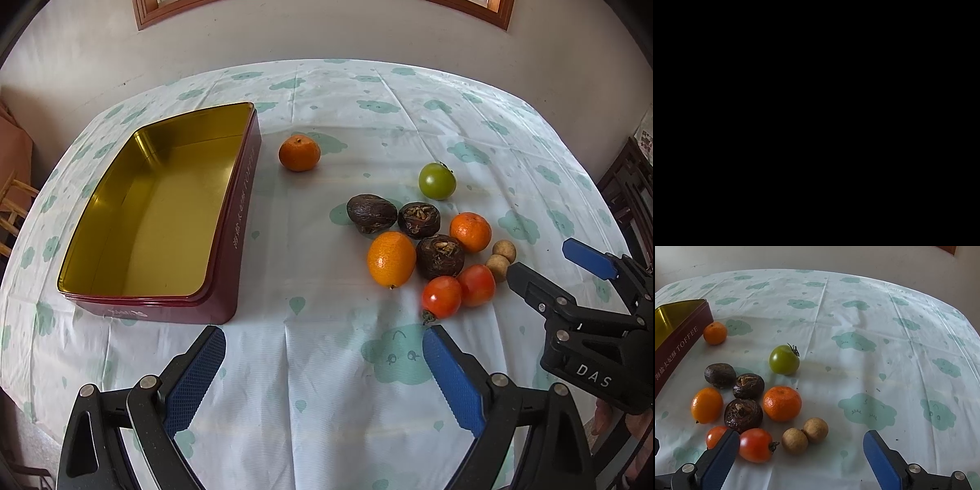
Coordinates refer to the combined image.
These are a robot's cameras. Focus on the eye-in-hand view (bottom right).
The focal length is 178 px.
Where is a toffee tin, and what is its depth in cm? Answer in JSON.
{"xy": [670, 357], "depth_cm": 22.4}
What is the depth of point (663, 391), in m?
0.209
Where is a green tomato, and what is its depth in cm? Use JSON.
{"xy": [784, 359], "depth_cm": 20.6}
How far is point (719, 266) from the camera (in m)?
0.977
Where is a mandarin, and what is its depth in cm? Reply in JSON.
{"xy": [782, 403], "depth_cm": 16.7}
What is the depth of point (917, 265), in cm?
64.9
